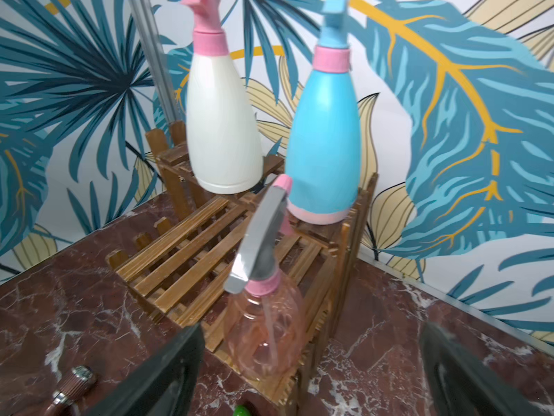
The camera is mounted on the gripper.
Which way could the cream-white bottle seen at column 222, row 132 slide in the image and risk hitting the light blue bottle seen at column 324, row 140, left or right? Right
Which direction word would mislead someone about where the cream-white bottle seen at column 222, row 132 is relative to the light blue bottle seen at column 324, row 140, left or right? Right
